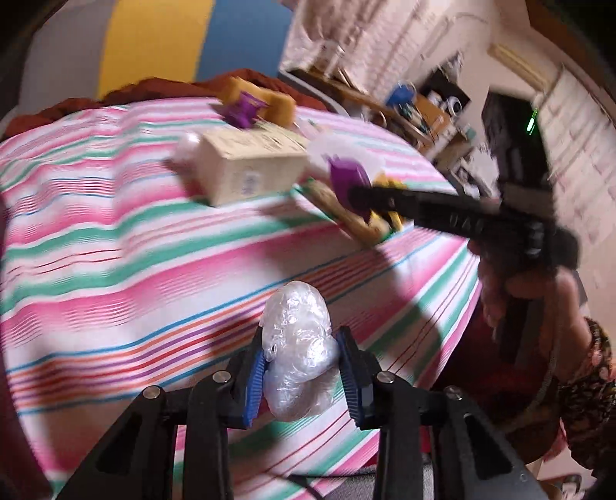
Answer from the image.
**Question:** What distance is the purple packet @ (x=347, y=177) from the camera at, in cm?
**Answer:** About 17.7 cm

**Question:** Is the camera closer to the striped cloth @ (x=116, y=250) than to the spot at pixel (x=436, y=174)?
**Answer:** Yes

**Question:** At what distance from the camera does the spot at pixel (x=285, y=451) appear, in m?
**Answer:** About 0.110 m

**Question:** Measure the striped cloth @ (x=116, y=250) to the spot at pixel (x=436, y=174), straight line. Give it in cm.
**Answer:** About 80.0 cm

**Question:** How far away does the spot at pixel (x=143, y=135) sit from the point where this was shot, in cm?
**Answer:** About 20.8 cm

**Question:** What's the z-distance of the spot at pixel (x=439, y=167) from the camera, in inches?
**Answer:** About 87.5 in

